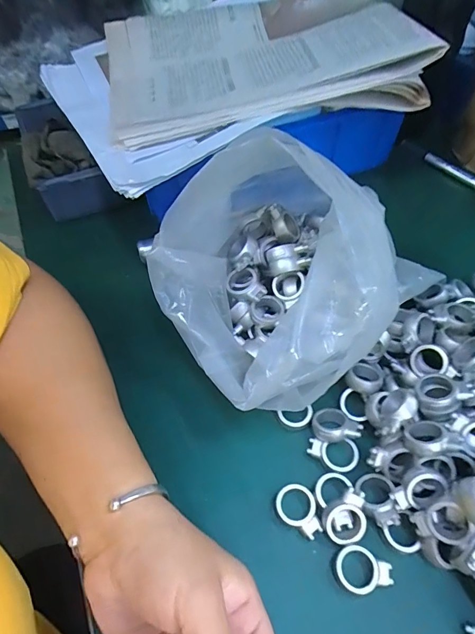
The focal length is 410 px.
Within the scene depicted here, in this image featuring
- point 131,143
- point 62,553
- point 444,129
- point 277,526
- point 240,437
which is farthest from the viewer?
point 444,129

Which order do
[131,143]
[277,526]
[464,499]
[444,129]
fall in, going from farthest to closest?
[444,129] > [131,143] > [277,526] > [464,499]

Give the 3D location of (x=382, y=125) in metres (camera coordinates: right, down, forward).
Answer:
(0.142, -0.187, 0.404)

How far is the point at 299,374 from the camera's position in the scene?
0.276m

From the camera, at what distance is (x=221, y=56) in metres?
0.395

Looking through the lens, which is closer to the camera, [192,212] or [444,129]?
[192,212]

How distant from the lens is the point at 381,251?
0.237 meters

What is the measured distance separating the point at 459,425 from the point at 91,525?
22.6cm

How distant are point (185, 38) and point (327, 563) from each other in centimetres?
45.4

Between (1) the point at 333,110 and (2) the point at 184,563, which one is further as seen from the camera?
(1) the point at 333,110

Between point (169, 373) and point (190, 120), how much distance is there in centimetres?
21.7

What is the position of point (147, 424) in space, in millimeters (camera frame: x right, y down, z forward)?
(-71, 84, 324)

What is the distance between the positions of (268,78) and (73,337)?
26.8 centimetres

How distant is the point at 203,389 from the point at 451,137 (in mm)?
387

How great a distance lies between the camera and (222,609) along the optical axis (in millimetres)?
192

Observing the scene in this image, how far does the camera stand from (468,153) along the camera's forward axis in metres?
0.442

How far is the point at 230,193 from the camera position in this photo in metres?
0.294

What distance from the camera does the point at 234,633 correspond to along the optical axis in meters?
0.209

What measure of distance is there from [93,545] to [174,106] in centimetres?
33.5

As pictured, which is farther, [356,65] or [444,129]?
[444,129]

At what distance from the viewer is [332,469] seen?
0.284m

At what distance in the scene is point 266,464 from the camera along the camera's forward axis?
29.5cm

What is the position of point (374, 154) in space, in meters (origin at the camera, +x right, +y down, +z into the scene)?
(0.144, -0.171, 0.435)
